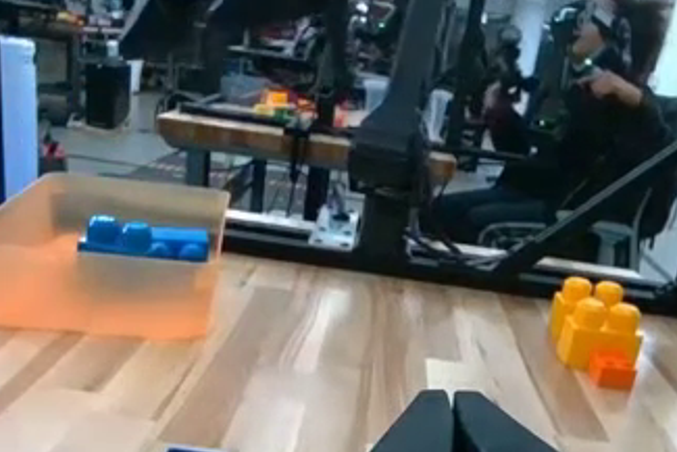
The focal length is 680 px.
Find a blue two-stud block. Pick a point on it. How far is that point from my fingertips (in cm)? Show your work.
Where the fingertips would meet: at (457, 426), depth ≈ 11.0 cm
Blue two-stud block: at (173, 238), depth ≈ 63.1 cm
Ahead = object depth − fingertip depth = 63.1 − 11.0 = 52.1 cm
Right of the fingertips ≈ -21.6 cm
Down from the fingertips ≈ -8.4 cm
Distance = √(ahead² + right² + down²) = √(52.1² + (-21.6)² + (-8.4)²) = 57.0 cm
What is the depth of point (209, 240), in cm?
67.4
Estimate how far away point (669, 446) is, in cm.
49.4
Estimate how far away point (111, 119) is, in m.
4.776
